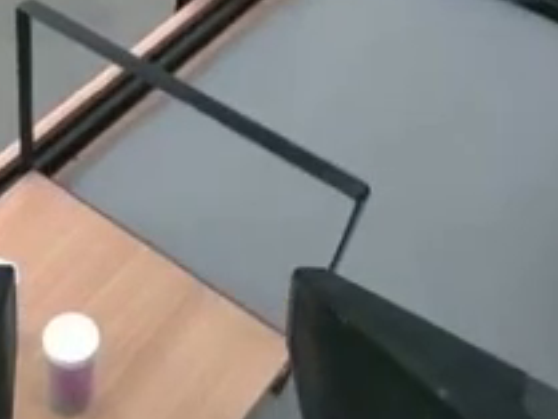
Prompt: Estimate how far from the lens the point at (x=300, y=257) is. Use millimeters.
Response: 597

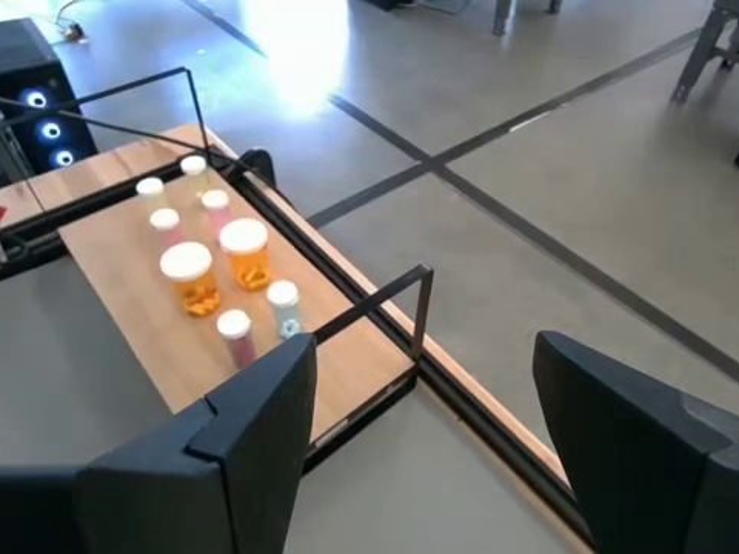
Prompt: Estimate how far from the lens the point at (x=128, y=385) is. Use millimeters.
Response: 507

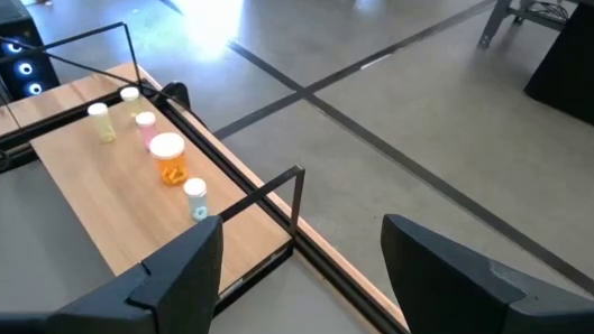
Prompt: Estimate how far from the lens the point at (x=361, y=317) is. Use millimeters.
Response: 447

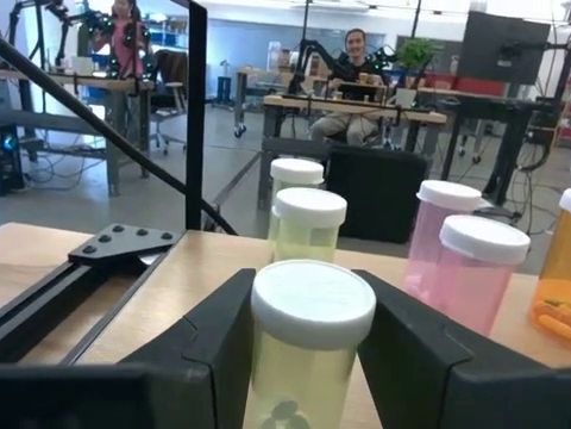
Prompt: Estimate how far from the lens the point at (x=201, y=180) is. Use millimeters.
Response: 260

